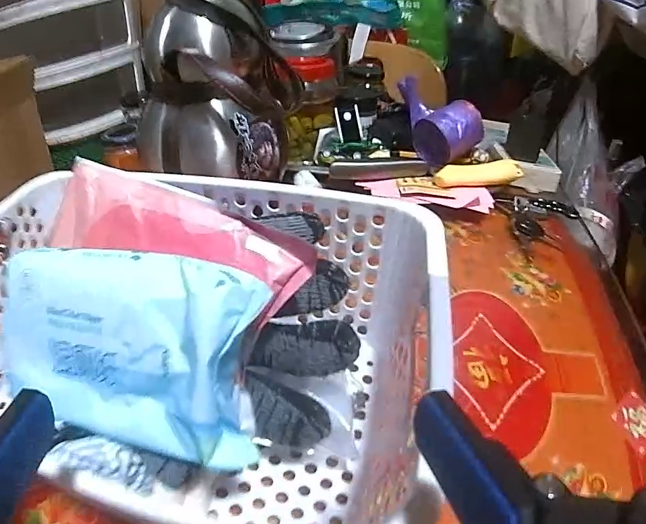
Compare point column 528, row 355 with point column 488, row 73: which one is closer to the camera?
point column 528, row 355

Point to any pack, then give the depth in millimetres. Not visible? Then just say none.
column 127, row 333, 168 mm

the depth at point column 492, row 348?
340 mm

